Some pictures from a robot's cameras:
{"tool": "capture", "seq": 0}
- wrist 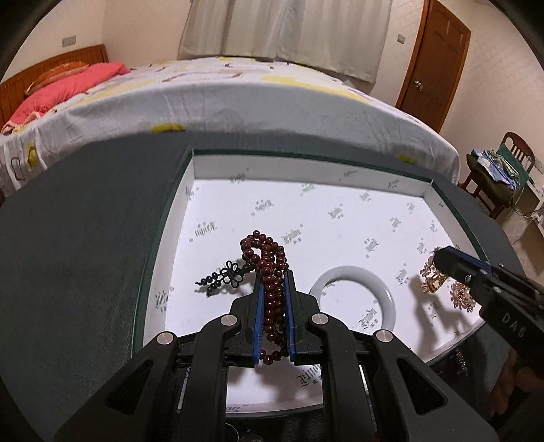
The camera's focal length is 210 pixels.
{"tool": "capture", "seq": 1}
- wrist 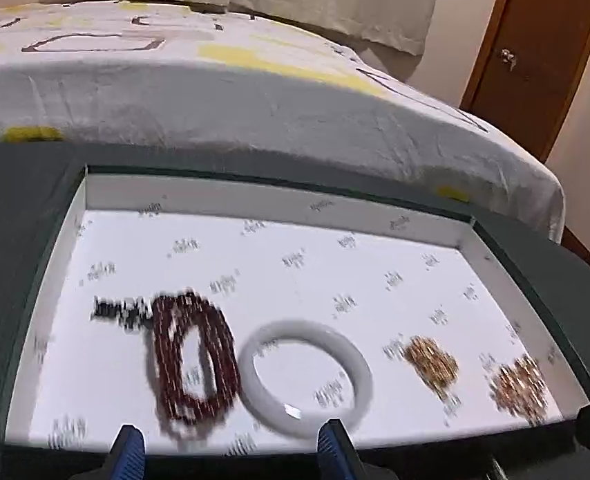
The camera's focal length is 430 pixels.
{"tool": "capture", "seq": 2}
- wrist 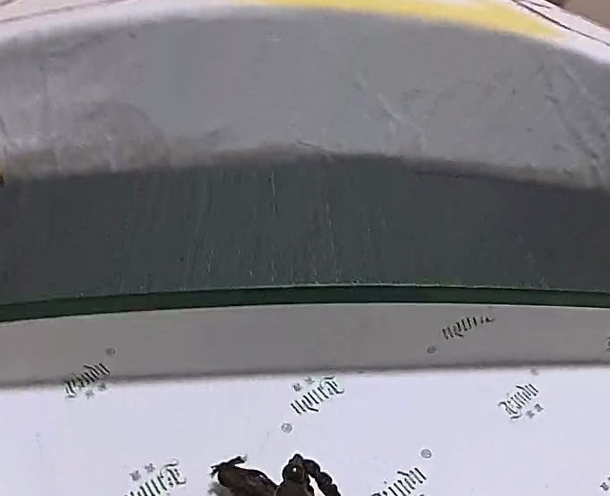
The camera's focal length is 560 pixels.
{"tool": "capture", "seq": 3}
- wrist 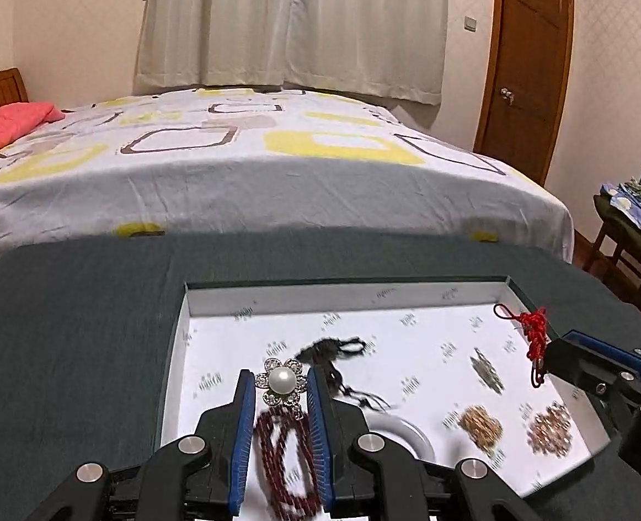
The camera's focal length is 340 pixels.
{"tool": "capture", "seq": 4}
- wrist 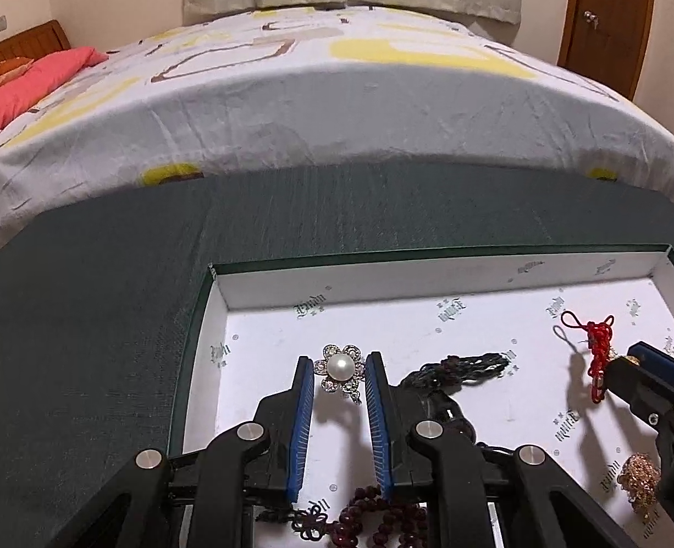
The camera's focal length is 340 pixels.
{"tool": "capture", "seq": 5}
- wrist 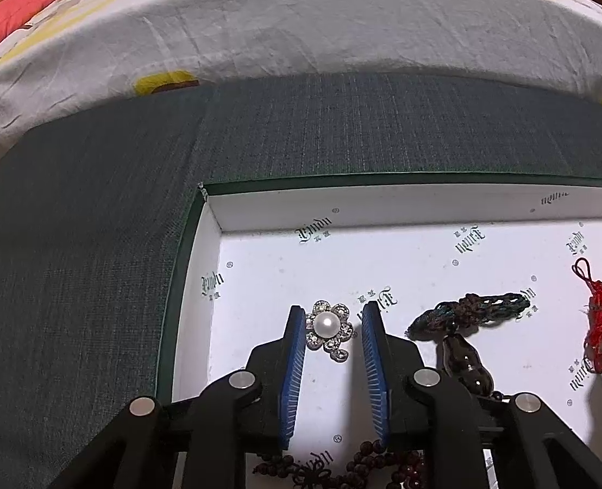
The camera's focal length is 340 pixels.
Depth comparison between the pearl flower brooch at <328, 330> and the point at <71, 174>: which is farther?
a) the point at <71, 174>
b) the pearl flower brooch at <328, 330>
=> a
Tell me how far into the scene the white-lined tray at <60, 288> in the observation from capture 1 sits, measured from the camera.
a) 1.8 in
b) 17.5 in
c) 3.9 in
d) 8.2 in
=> d
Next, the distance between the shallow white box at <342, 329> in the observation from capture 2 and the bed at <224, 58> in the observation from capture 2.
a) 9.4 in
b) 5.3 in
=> a
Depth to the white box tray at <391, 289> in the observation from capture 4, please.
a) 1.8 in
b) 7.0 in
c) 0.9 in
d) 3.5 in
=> b
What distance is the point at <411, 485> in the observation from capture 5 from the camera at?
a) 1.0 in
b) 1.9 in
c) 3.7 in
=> c
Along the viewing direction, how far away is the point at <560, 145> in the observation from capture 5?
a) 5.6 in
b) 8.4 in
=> b
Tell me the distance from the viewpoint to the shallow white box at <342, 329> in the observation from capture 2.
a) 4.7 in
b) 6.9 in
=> b
